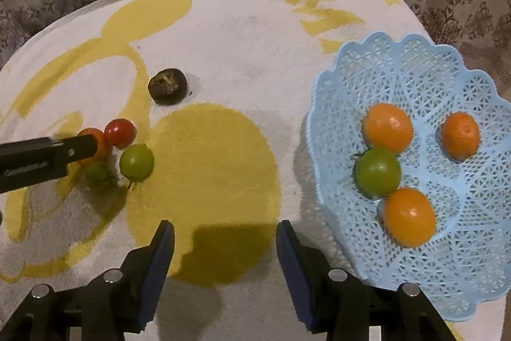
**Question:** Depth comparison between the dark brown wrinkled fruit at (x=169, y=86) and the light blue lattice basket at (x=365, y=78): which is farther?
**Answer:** The dark brown wrinkled fruit.

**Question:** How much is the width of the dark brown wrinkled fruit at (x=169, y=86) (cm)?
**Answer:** 3.8cm.

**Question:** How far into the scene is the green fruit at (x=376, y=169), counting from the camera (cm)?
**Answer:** 14.4cm.

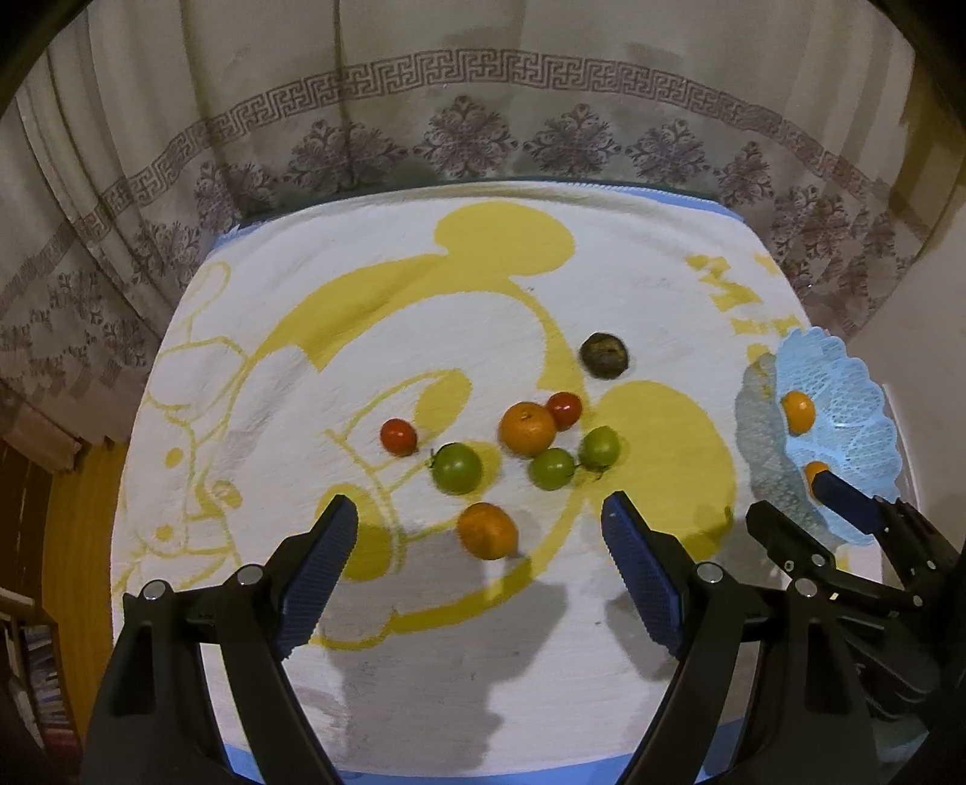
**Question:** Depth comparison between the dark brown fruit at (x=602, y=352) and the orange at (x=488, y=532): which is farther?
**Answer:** The dark brown fruit.

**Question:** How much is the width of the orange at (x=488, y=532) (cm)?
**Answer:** 3.4cm.

